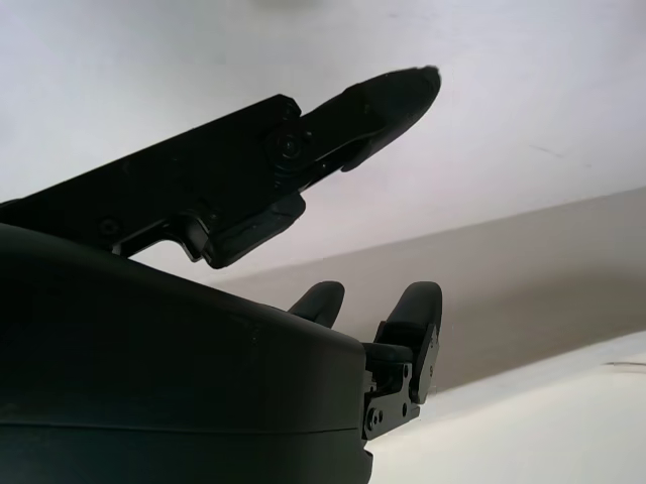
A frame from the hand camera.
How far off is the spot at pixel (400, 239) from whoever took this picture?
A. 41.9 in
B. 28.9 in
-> B. 28.9 in
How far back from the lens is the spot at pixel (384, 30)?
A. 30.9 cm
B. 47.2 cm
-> A. 30.9 cm
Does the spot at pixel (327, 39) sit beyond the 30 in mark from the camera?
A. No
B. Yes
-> A. No
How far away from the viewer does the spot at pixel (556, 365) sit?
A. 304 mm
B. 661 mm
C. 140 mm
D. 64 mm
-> B. 661 mm
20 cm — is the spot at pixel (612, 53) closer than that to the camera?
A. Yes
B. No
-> B. No
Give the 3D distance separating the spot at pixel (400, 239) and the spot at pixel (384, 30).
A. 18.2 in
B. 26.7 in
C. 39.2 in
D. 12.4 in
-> A. 18.2 in
